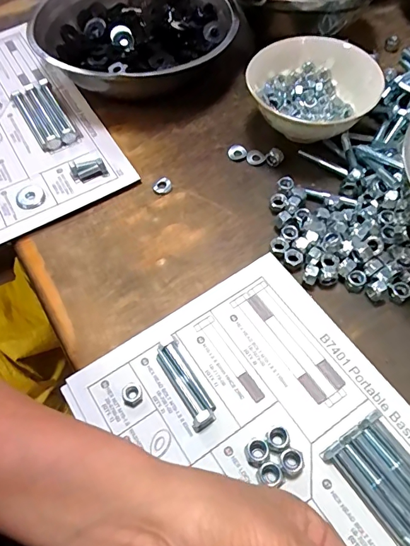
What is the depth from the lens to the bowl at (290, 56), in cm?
49.7
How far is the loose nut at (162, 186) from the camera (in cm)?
48.2
